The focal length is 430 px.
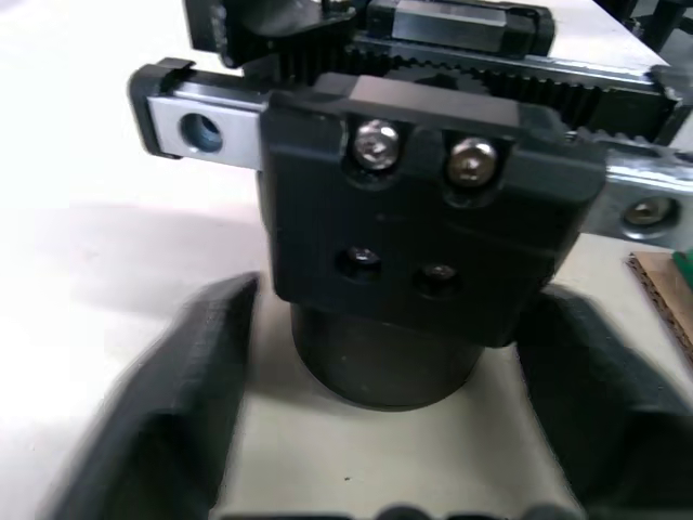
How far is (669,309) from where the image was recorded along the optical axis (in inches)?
4.41

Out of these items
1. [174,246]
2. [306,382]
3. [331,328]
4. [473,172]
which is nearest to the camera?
[473,172]

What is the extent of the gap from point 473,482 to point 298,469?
0.034 m

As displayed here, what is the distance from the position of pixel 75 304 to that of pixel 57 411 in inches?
1.12

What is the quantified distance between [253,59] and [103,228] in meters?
0.087

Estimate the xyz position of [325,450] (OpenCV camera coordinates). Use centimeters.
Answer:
(-0.4, 3.8, 8.5)

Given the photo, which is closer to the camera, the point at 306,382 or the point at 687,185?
the point at 687,185

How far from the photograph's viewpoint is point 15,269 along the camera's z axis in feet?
0.370

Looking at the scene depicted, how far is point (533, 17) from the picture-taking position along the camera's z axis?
0.068 m

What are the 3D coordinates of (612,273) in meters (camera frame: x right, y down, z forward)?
(0.079, 0.004, 0.125)

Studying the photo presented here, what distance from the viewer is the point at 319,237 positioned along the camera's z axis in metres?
0.055

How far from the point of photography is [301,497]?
0.078 metres

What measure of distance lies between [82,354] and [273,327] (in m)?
0.043

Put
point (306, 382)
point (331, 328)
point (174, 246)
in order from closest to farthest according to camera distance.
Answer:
point (331, 328) < point (306, 382) < point (174, 246)

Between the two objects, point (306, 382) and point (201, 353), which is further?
point (306, 382)

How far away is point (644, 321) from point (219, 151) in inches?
4.58

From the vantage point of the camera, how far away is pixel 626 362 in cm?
6.1

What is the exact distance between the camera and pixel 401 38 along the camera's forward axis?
0.231 ft

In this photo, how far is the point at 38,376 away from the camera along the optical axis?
0.092 meters

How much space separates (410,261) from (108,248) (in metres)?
0.099

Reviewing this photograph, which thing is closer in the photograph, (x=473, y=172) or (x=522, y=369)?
(x=473, y=172)

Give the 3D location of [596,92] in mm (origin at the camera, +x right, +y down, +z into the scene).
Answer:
(38, -25, 64)

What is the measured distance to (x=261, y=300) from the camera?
0.108 metres
